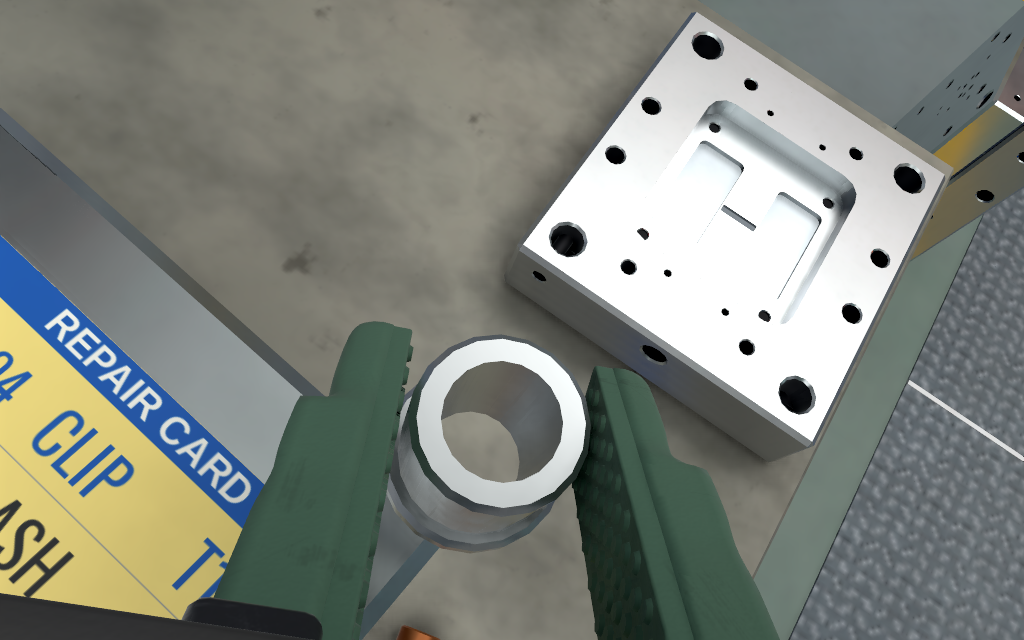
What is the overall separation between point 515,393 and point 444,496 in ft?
0.092

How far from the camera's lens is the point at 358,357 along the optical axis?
0.131m

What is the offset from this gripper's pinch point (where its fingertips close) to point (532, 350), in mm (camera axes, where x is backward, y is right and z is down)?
(15, 7, -8)

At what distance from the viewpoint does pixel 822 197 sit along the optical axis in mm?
719

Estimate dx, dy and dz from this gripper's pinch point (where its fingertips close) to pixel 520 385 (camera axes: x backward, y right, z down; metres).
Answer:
(0.008, 0.005, -0.002)

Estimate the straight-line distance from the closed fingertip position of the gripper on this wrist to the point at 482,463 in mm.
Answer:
493

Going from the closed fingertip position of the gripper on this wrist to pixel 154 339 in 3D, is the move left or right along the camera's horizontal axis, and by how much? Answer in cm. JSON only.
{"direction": "left", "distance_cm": 8.2}

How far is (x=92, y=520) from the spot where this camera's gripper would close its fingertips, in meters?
0.097

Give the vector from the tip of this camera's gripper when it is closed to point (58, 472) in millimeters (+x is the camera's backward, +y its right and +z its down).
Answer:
(-30, -97, 20)

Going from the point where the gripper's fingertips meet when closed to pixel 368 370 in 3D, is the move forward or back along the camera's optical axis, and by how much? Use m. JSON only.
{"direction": "back", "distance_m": 0.025}

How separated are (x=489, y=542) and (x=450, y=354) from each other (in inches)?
1.60

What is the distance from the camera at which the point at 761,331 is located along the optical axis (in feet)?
2.096

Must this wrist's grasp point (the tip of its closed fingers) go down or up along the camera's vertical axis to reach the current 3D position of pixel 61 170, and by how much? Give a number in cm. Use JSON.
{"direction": "up", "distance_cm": 5.1}

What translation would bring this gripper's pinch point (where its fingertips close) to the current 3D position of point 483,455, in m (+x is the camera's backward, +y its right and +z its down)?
(-0.485, -0.019, 0.091)

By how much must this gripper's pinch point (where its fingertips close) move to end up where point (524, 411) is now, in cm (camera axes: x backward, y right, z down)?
(-0.1, 0.6, 0.4)

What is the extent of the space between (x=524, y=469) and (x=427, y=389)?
3.6 centimetres

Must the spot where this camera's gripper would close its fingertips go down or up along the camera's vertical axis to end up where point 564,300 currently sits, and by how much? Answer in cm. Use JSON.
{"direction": "up", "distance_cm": 2.9}

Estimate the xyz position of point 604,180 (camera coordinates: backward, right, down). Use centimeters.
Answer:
(-66.1, 7.4, -11.2)

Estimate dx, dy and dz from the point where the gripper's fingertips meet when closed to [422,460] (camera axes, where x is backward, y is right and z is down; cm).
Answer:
(2.4, -1.0, 0.8)

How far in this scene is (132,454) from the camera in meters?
0.186
